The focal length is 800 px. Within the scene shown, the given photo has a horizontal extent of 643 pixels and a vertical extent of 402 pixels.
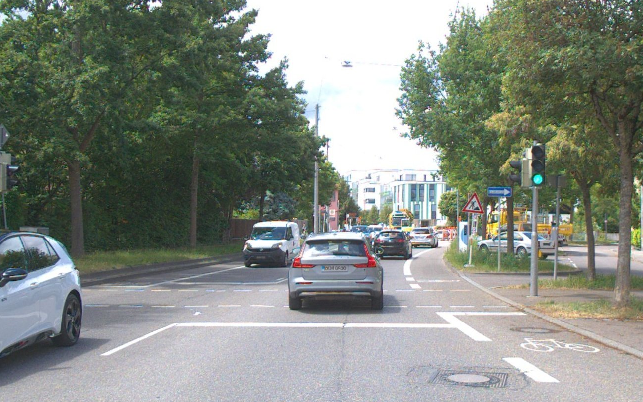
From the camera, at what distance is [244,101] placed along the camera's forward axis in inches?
1451

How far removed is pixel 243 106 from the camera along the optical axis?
3617cm

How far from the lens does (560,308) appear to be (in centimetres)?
1502

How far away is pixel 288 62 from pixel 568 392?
110ft

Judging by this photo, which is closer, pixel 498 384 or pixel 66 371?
pixel 498 384

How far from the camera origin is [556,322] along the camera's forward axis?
13.4 metres

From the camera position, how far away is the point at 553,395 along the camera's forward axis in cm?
749

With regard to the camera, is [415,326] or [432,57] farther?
[432,57]

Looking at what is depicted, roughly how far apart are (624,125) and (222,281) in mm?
12566

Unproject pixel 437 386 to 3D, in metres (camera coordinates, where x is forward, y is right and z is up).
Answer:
(7.88, 1.15, -1.75)

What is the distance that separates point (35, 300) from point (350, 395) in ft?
14.2

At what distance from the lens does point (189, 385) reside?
8.04 meters

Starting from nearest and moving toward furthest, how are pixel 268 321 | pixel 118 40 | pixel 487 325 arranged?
pixel 487 325 → pixel 268 321 → pixel 118 40

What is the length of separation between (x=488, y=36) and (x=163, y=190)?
99.5 ft

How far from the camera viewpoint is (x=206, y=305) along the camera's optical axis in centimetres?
1662

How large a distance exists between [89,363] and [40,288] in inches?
44.1

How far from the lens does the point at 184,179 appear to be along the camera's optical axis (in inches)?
1810

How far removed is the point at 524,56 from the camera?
43.9 ft

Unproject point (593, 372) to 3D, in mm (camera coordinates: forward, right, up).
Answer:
(8669, 2958, -1784)

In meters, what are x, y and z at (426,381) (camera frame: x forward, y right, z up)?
(8.17, 1.08, -1.77)

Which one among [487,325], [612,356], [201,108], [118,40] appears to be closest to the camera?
[612,356]

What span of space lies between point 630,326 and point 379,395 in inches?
267

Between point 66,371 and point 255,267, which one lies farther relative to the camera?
point 255,267
